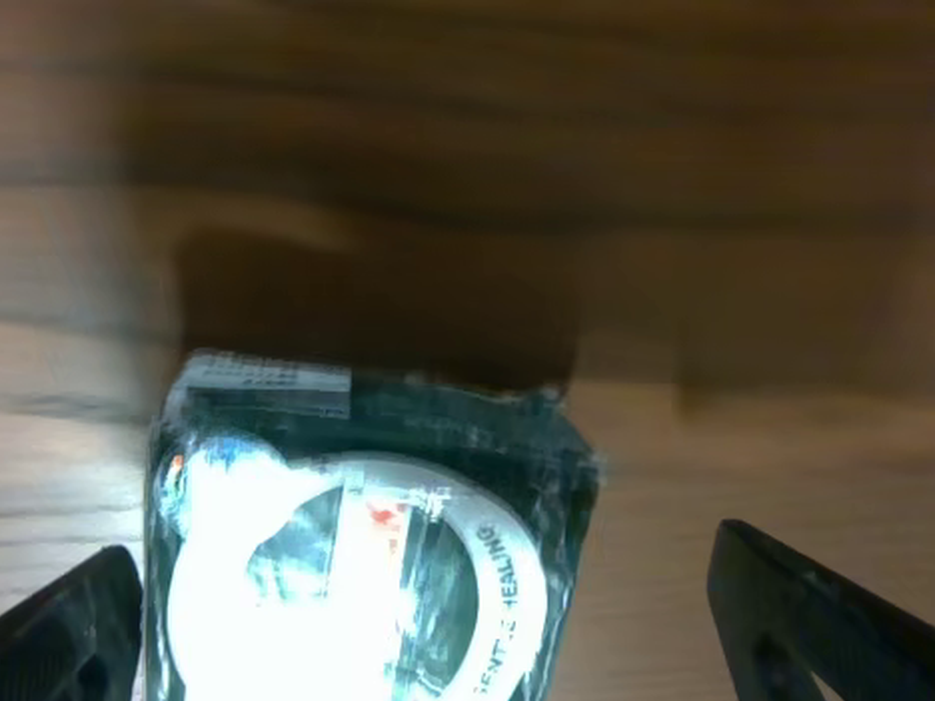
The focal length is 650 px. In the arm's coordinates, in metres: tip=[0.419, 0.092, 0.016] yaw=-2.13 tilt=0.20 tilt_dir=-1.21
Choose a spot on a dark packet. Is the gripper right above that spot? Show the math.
Dark packet: pixel (374, 522)
Going straight down, the gripper lands at: (408, 594)
Gap right in the image ≈ -0.006 m
Gap up in the image ≈ 0.019 m
Image right, in the arm's axes = (cos(yaw), sin(yaw)) = (cos(-2.13), sin(-2.13)) = (-0.531, -0.848)
Image up, in the arm's axes = (-sin(yaw), cos(yaw)) = (0.848, -0.531)
Move = gap right × image right + gap up × image up = -0.006 × (-0.531, -0.848) + 0.019 × (0.848, -0.531) = (0.019, -0.005) m
New position = tip + move = (0.419, 0.092) + (0.019, -0.005) = (0.438, 0.087) m
Distance to move = √(0.019² + (-0.005)²) = 0.01965 m
Lined up (within 0.02 m)? 0.01965 < 0.02, so yes
